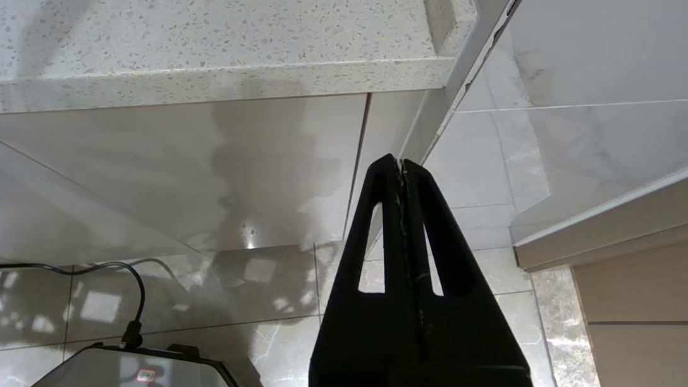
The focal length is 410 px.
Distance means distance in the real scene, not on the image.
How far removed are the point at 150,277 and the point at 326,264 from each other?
0.506 m

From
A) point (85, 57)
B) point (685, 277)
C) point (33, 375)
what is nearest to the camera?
point (85, 57)

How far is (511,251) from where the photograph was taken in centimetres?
113.0

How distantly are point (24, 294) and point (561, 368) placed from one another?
149.9 cm

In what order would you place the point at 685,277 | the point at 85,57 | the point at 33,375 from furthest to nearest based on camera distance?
the point at 33,375, the point at 685,277, the point at 85,57

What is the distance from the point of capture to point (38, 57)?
0.891 feet

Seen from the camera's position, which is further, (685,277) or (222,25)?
(685,277)

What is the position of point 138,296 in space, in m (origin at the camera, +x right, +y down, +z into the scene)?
(-0.589, 0.297, 1.195)

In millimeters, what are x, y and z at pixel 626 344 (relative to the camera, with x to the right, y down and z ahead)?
(719, 385, 1002)

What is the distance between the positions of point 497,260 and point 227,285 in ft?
2.541

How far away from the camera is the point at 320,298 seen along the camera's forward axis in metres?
1.212

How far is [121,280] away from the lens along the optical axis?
119.8 centimetres

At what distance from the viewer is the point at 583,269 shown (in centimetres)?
110.0

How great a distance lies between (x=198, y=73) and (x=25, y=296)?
4.105 feet

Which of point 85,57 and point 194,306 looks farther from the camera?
point 194,306

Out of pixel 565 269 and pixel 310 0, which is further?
pixel 565 269

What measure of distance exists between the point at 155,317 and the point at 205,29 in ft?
3.610

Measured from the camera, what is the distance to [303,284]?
1.220 meters

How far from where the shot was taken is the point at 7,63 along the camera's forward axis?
27.4 centimetres

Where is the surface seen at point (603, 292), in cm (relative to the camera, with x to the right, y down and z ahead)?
(68.8, 26.3, 104.8)

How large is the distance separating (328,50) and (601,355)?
3.978ft

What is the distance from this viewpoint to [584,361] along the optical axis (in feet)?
3.616

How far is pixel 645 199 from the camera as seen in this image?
0.691m
